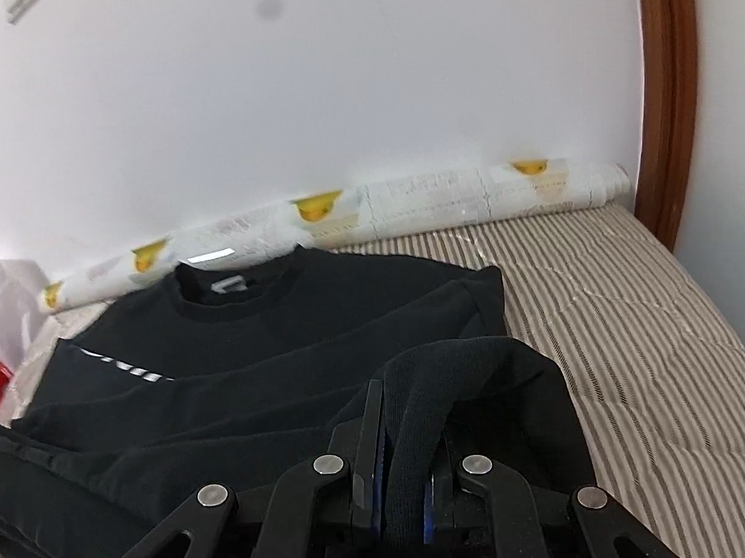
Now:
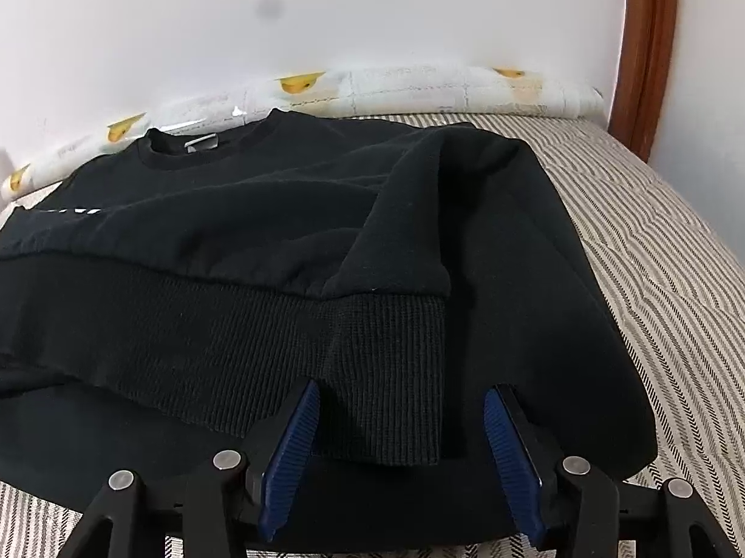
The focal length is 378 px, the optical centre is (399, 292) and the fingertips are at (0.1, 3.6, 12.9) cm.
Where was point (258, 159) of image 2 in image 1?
[286, 312]
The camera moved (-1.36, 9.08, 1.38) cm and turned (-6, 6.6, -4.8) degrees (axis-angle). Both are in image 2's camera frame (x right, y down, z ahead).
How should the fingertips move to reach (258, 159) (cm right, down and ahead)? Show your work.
In image 1: (286, 312)
Lens distortion: too large to triangulate
Depth by eye ≈ 29.0 cm
Right of the camera ≈ -12.0 cm
Down from the camera ≈ -11.3 cm
Offset = (right, down, depth) − fingertips = (-12.0, -11.3, 29.0) − (0.1, 3.6, 12.9) = (-12.1, -14.9, 16.1) cm
If I closed now, would that point be between the fingertips? no
